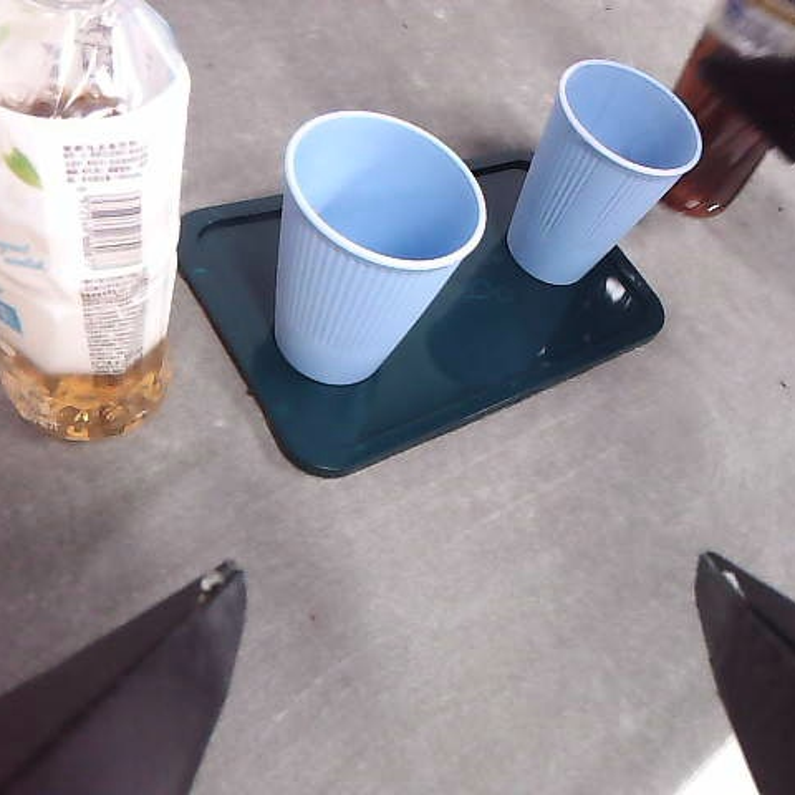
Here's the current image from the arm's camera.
Prompt: Robot, how far are your fingertips from the bottle at (65,91) (m)? Answer in JSON.
Response: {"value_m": 0.163}

Prompt: What's the offset between my fingertips and the label at (72,197), per axis of my own frame (m)? Answer in JSON. Positive means left and up and forward.
Response: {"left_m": 0.111, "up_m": 0.050, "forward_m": 0.108}

